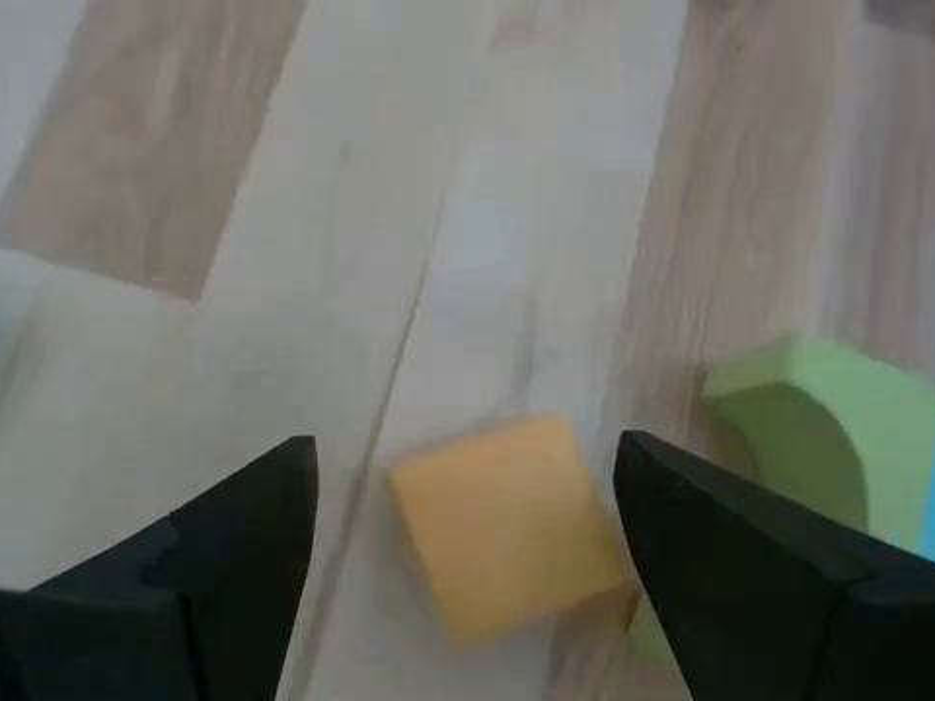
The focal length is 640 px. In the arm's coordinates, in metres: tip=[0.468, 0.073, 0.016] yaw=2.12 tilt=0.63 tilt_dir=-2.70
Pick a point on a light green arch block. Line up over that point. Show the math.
Light green arch block: at (822, 439)
Where the gripper would land: (458, 469)
Gap right in the picture ≈ 0.063 m
Gap up in the picture ≈ 0.005 m
Picture right, in the arm's axes = (cos(yaw), sin(yaw)) = (cos(2.12), sin(2.12)) = (-0.522, 0.853)
Picture up, in the arm's axes = (-sin(yaw), cos(yaw)) = (-0.853, -0.522)
Move = gap right · picture right + gap up · picture up = 0.063 · (-0.522, 0.853) + 0.005 · (-0.853, -0.522) = (-0.037, 0.051) m
New position = tip + move = (0.468, 0.073) + (-0.037, 0.051) = (0.431, 0.124) m
Length of the move = √((-0.037)² + 0.051²) = 0.063 m
Lined up before the move (within 0.02 m)? 0.063 ≥ 0.02, so no
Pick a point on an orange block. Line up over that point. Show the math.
Orange block: at (509, 526)
Where the gripper would land: (458, 469)
Gap right in the picture ≈ 0.009 m
Gap up in the picture ≈ -0.010 m
Picture right, in the arm's axes = (cos(yaw), sin(yaw)) = (cos(2.12), sin(2.12)) = (-0.522, 0.853)
Picture up, in the arm's axes = (-sin(yaw), cos(yaw)) = (-0.853, -0.522)
Move = gap right · picture right + gap up · picture up = 0.009 · (-0.522, 0.853) + (-0.010) · (-0.853, -0.522) = (0.004, 0.013) m
New position = tip + move = (0.468, 0.073) + (0.004, 0.013) = (0.472, 0.086) m
Length of the move = √(0.004² + 0.013²) = 0.014 m
Lined up before the move (within 0.02 m)? 0.014 < 0.02, so yes
